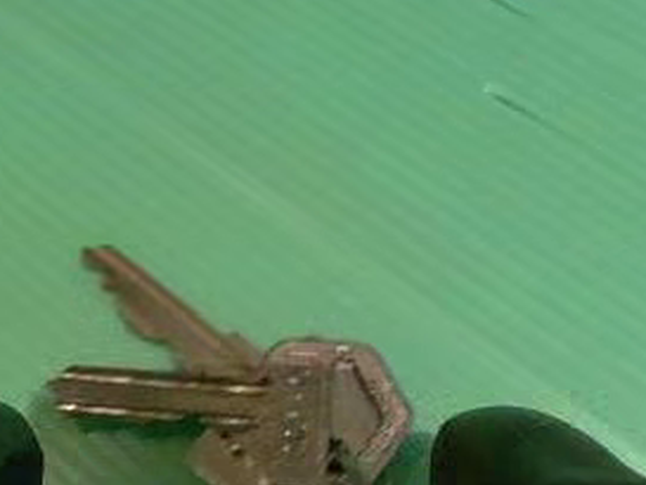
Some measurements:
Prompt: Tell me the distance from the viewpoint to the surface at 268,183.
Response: 14.8 cm

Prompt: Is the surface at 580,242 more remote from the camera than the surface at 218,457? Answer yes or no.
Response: yes

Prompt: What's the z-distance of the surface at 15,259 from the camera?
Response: 13.9 cm

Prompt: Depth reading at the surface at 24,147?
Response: 14.9 cm

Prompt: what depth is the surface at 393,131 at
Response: 15.5 cm

